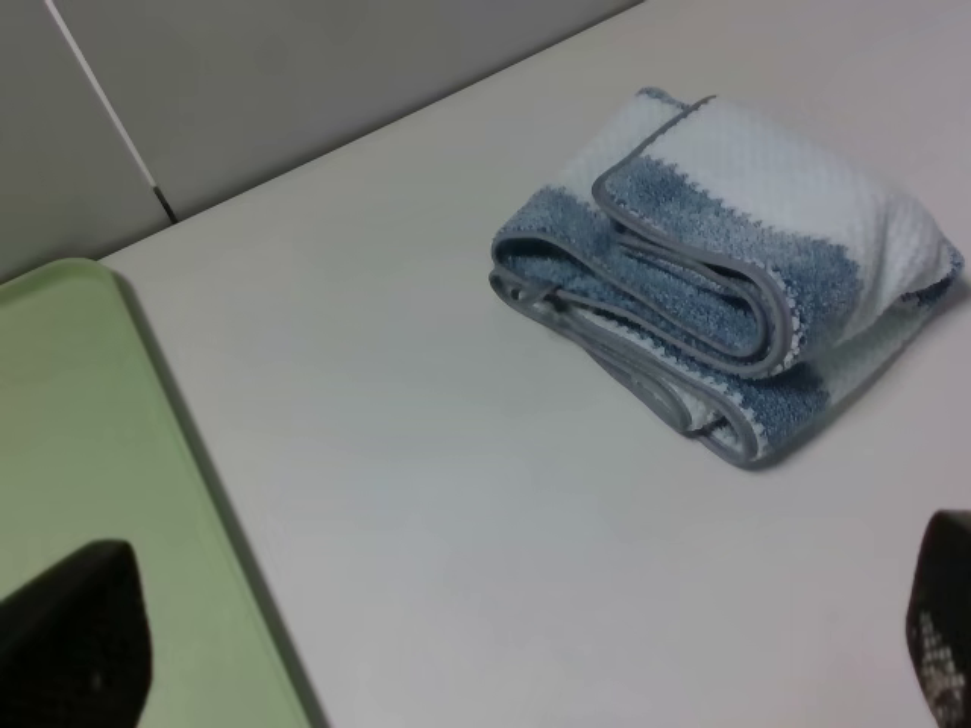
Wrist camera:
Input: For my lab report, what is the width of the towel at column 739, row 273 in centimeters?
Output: roughly 20.6 cm
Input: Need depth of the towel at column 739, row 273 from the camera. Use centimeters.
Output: roughly 43.8 cm
